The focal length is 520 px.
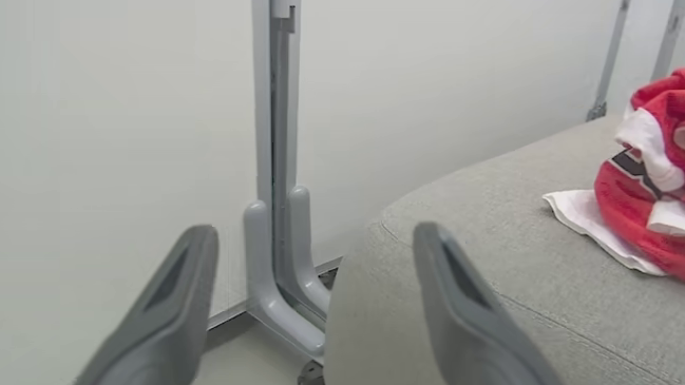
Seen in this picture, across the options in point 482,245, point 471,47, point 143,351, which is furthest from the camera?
point 471,47

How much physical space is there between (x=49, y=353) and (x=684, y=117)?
679 millimetres

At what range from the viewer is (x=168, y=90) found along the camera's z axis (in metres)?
0.591

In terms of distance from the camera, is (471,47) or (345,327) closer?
(345,327)

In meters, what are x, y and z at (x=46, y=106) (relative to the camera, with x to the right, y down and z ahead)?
(-0.293, -0.086, 0.505)

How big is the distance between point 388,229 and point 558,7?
2.952 feet

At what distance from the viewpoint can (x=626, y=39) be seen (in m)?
1.438

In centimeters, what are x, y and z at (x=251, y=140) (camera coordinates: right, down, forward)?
(-12.2, -7.0, 70.0)

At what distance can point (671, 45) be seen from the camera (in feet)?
4.450

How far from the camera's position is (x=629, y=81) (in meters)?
1.469

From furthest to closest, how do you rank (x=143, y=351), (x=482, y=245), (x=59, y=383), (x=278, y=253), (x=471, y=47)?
(x=471, y=47) → (x=278, y=253) → (x=59, y=383) → (x=482, y=245) → (x=143, y=351)

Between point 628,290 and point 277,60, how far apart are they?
0.499 m

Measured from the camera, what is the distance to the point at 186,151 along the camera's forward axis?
63.3 centimetres

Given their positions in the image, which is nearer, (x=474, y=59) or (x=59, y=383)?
(x=59, y=383)

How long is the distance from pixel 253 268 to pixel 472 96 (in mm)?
564

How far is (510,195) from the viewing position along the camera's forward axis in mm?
506

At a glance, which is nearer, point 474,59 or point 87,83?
point 87,83

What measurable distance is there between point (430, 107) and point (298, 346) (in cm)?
49.1

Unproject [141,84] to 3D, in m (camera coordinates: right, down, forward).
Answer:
(-0.220, -0.119, 0.567)

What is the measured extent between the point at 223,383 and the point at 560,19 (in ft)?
3.419

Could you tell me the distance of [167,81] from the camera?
0.588 meters

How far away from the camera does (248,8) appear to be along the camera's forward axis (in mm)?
631

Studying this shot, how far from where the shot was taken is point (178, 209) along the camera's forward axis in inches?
25.70
